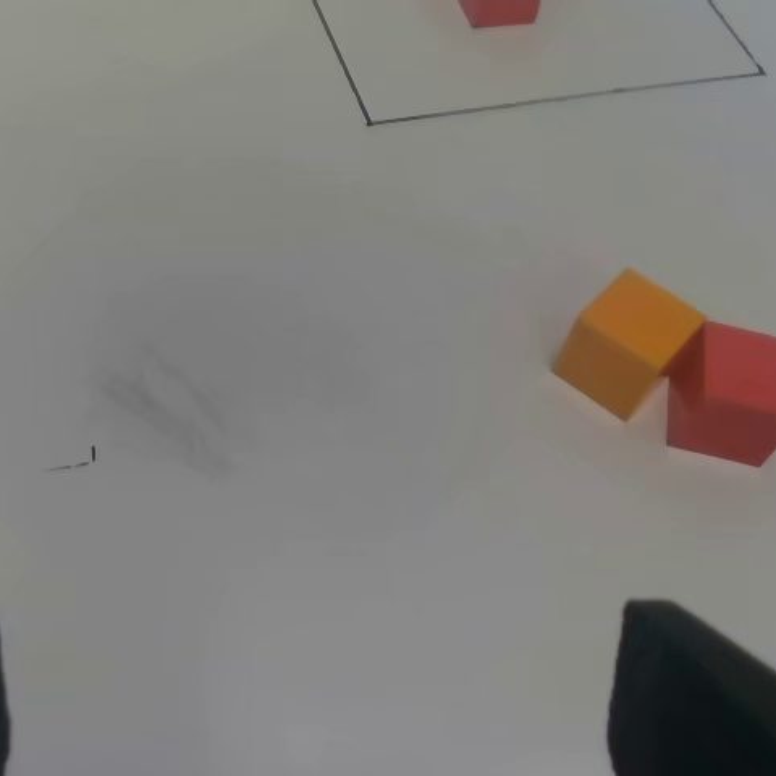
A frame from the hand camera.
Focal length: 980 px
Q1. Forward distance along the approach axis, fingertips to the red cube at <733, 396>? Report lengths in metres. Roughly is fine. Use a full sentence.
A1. Projected onto the approach axis, the distance from the fingertips to the red cube at <733, 396> comes to 0.24 metres.

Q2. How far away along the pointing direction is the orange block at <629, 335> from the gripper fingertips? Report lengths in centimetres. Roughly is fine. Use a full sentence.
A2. The along-axis distance from the fingertips to the orange block at <629, 335> works out to 26 centimetres.

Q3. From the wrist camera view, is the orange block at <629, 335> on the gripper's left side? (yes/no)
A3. no

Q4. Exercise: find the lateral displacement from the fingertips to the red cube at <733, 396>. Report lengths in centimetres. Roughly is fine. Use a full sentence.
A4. The off-center distance of the red cube at <733, 396> from the gripper centerline is 17 centimetres right.

